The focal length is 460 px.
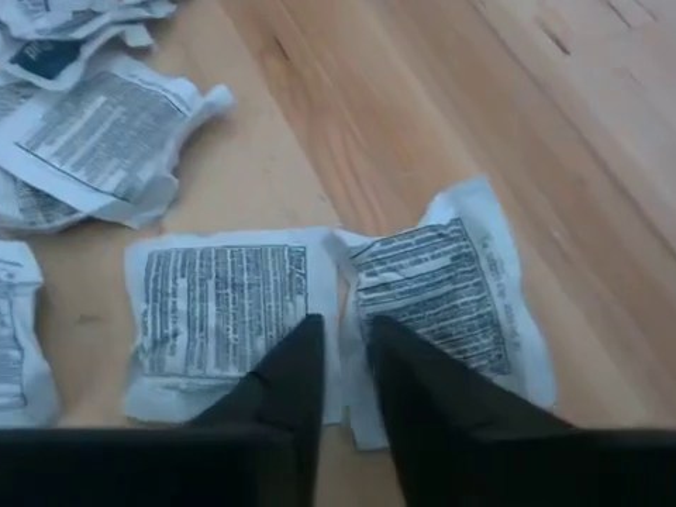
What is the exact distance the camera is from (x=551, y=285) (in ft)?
0.38

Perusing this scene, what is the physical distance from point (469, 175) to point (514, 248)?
0.02 metres

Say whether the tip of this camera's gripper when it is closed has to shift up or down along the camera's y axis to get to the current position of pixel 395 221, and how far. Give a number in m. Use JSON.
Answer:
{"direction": "up", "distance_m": 0.027}

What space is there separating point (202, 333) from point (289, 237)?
0.102ft

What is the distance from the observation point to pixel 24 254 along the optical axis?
0.341 ft

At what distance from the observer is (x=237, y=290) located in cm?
10.7

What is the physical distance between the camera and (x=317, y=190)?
12.1cm

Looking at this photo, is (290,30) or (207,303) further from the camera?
(290,30)

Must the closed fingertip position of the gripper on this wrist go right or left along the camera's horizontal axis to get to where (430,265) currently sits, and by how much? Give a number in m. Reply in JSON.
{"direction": "right", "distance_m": 0.019}

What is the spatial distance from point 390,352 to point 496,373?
3.0cm

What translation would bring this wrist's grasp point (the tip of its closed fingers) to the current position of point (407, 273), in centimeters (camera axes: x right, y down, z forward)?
(1.4, -1.4, 0.0)

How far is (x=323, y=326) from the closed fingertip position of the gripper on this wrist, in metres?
0.01

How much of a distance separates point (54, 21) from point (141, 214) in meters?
0.06

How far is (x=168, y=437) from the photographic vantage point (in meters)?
0.03

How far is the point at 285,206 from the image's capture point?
0.12 metres

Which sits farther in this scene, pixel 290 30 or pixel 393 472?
pixel 290 30

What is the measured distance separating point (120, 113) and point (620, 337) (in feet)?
0.45

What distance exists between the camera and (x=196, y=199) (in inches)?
4.63

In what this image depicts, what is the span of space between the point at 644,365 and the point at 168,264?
115 millimetres

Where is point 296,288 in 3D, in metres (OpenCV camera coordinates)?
(-0.010, 0.008, 0.108)

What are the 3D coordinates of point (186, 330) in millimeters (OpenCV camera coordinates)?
(-34, 17, 100)

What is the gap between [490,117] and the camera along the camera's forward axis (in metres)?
0.13

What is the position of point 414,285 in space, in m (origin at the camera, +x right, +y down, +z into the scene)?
(0.018, 0.007, 0.109)

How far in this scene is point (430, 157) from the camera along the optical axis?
0.13 metres
